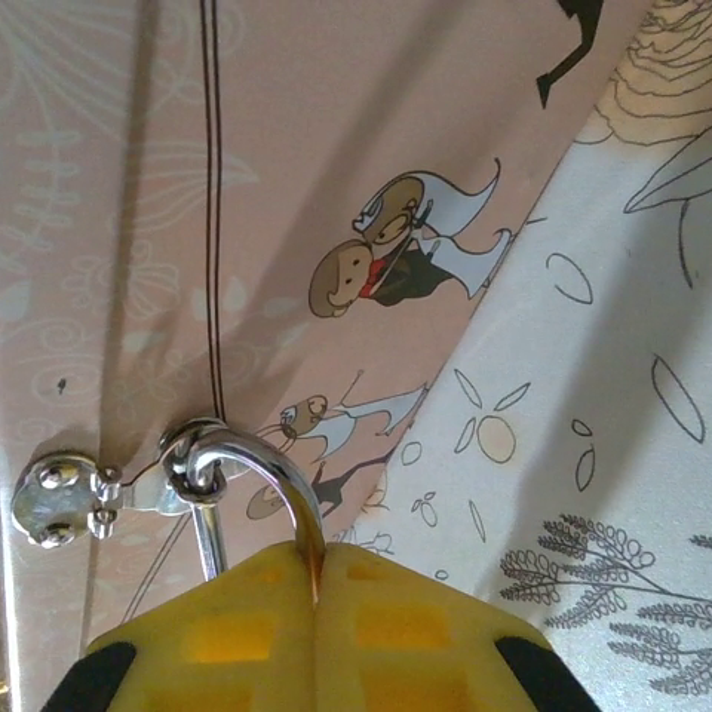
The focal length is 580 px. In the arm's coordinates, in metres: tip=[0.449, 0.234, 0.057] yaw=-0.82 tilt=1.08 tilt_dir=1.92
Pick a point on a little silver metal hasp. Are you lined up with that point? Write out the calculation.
Little silver metal hasp: pixel (64, 497)
Going straight down, the gripper lands at: (494, 522)
Offset right in the image ≈ -0.011 m
Offset up in the image ≈ 0.016 m
Image right, in the arm's axes = (cos(yaw), sin(yaw)) = (cos(-0.82), sin(-0.82)) = (0.682, -0.731)
Image up, in the arm's axes = (-sin(yaw), cos(yaw)) = (0.731, 0.682)
Move = offset right × image right + offset up × image up = -0.011 × (0.682, -0.731) + 0.016 × (0.731, 0.682) = (0.004, 0.019) m
New position = tip + move = (0.449, 0.234) + (0.004, 0.019) = (0.453, 0.253) m
Length of the move = √(0.004² + 0.019²) = 0.019 m
Lined up (within 0.02 m)? 0.019 < 0.02, so yes
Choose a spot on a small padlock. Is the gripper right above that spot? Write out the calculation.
Small padlock: pixel (272, 469)
Going straight down, the gripper lands at: (494, 522)
Offset right in the image ≈ 0.001 m
Offset up in the image ≈ 0.018 m
Image right, in the arm's axes = (cos(yaw), sin(yaw)) = (cos(-0.82), sin(-0.82)) = (0.682, -0.731)
Image up, in the arm's axes = (-sin(yaw), cos(yaw)) = (0.731, 0.682)
Move = offset right × image right + offset up × image up = 0.001 × (0.682, -0.731) + 0.018 × (0.731, 0.682) = (0.014, 0.012) m
New position = tip + move = (0.449, 0.234) + (0.014, 0.012) = (0.463, 0.246) m
Length of the move = √(0.014² + 0.012²) = 0.018 m
Lined up (within 0.02 m)? 0.018 < 0.02, so yes
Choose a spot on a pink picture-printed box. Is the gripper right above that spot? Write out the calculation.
Pink picture-printed box: pixel (95, 221)
Going straight down, the gripper lands at: (494, 522)
Offset right in the image ≈ 0.014 m (as if seen from straight overhead; perspective puts the point's pixel left of the landing spot)
Offset up in the image ≈ 0.052 m
Image right, in the arm's axes = (cos(yaw), sin(yaw)) = (cos(-0.82), sin(-0.82)) = (0.682, -0.731)
Image up, in the arm's axes = (-sin(yaw), cos(yaw)) = (0.731, 0.682)
Move = offset right × image right + offset up × image up = 0.014 × (0.682, -0.731) + 0.052 × (0.731, 0.682) = (0.048, 0.025) m
New position = tip + move = (0.449, 0.234) + (0.048, 0.025) = (0.497, 0.259) m
Length of the move = √(0.048² + 0.025²) = 0.054 m
Lined up (within 0.02 m)? 0.054 ≥ 0.02, so no
